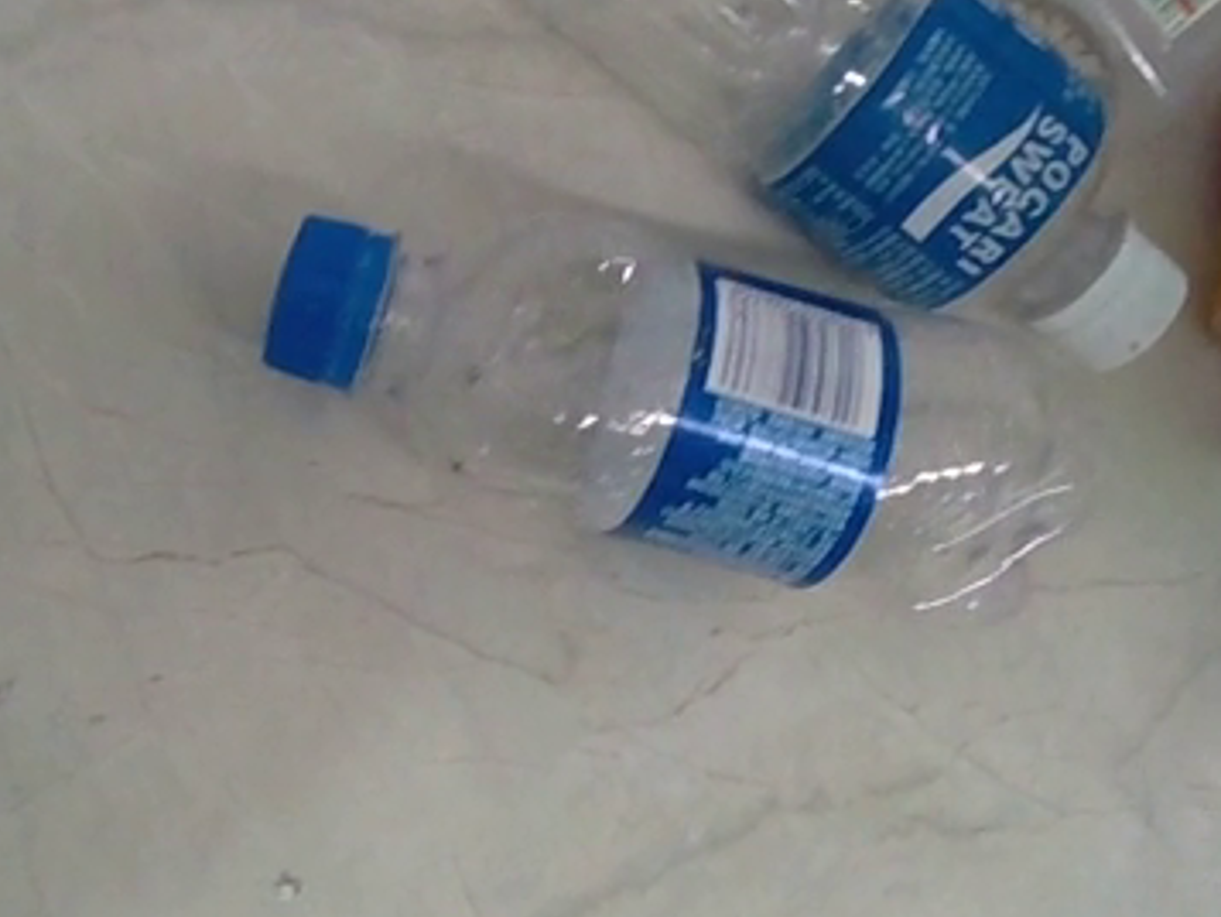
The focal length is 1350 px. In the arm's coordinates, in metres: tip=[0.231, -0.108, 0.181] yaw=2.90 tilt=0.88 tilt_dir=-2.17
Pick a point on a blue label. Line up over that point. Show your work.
Blue label: pixel (767, 480)
Going straight down, the gripper lands at: (201, 857)
Error right in the image ≈ 0.086 m
Error up in the image ≈ 0.062 m
Image right, in the arm's axes = (cos(yaw), sin(yaw)) = (cos(2.90), sin(2.90)) = (-0.971, 0.239)
Image up, in the arm's axes = (-sin(yaw), cos(yaw)) = (-0.239, -0.971)
Move = error right × image right + error up × image up = 0.086 × (-0.971, 0.239) + 0.062 × (-0.239, -0.971) = (-0.098, -0.040) m
Goal = tip + move = (0.231, -0.108) + (-0.098, -0.040) = (0.133, -0.148) m
Length of the move = √((-0.098)² + (-0.040)²) = 0.106 m
Lined up already (within 0.02 m)? 0.106 ≥ 0.02, so no
